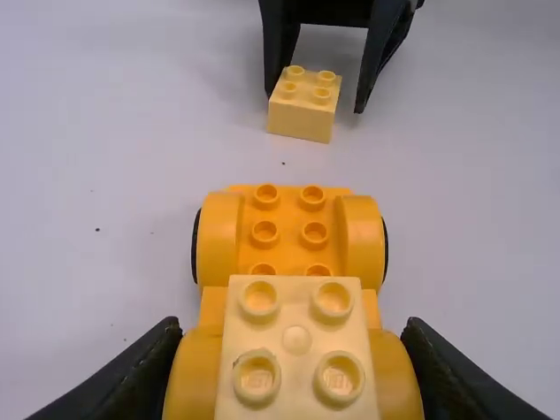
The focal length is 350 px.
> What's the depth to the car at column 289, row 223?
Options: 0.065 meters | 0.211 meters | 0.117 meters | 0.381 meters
0.117 meters
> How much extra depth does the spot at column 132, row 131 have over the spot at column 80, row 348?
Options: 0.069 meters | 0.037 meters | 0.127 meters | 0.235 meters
0.069 meters
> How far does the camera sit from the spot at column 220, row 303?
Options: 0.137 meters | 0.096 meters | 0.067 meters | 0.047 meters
0.096 meters
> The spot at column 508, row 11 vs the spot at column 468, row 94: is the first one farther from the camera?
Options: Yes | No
Yes
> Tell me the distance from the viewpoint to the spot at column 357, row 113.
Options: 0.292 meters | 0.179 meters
0.179 meters
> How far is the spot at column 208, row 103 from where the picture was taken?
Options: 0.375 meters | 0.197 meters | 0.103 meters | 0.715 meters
0.197 meters
